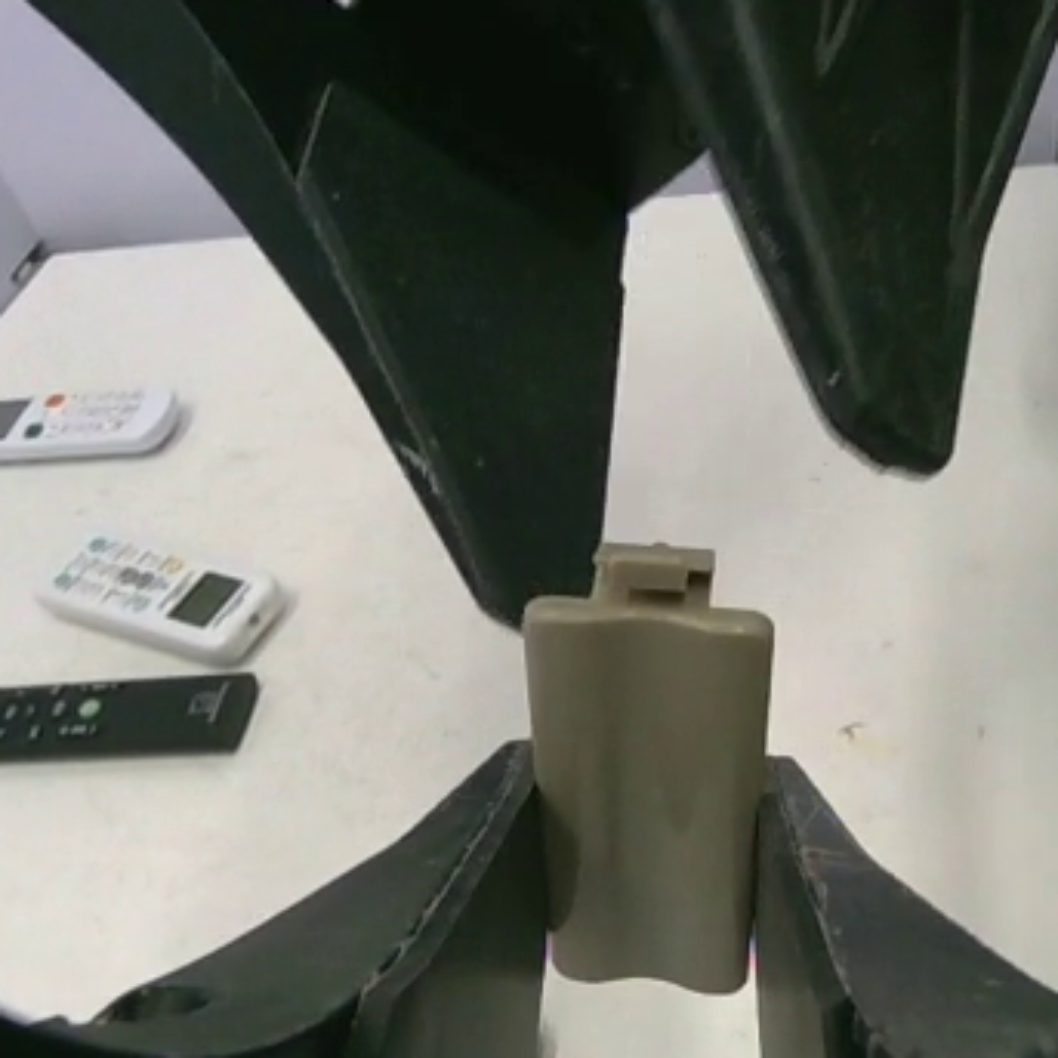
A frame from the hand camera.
Which is the more faraway one, the slim black remote at x=87, y=717 or the remote control at x=646, y=763? -> slim black remote
gripper aperture needed for the remote control at x=646, y=763, in meters? -> 0.024
What's the as-the-crow-flies distance from the remote control at x=646, y=763 to the slim black remote at x=87, y=717, in meters? -> 0.484
